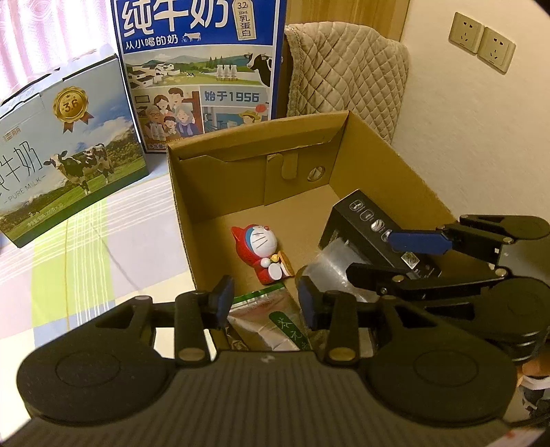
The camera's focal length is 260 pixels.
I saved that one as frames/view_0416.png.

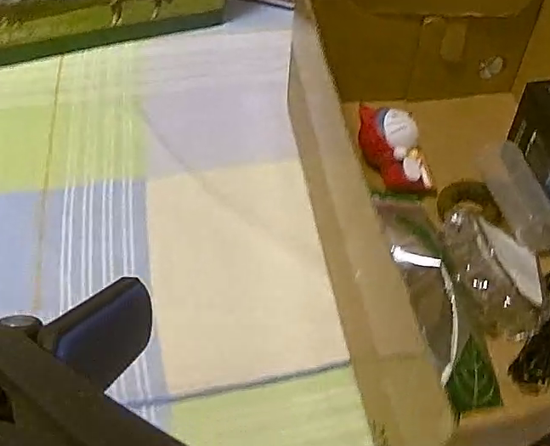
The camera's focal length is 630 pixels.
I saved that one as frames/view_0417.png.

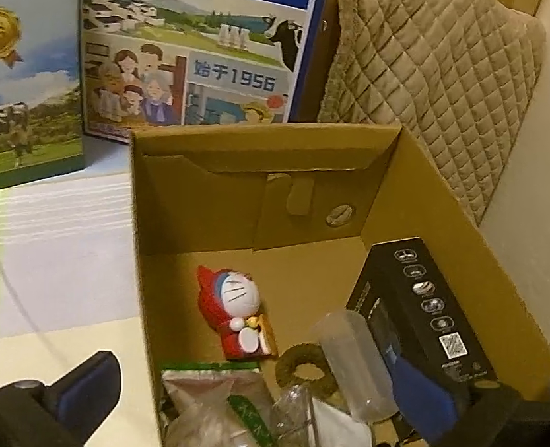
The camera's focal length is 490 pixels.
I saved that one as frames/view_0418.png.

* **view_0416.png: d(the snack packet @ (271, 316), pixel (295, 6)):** 502 mm.
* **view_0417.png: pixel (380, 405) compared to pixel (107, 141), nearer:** Pixel (380, 405).
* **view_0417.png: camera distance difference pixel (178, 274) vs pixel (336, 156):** 66 mm.
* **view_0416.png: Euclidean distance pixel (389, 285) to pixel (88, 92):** 352 mm.
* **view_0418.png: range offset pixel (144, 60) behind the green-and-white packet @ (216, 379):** 126 mm.
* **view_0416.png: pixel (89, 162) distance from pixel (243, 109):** 230 mm.
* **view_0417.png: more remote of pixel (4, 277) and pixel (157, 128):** Pixel (157, 128).
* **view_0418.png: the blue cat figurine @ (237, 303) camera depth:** 341 mm.
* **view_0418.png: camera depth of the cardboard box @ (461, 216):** 320 mm.
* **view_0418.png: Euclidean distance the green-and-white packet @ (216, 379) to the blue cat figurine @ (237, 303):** 57 mm.
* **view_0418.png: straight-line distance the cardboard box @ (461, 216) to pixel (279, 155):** 138 mm.
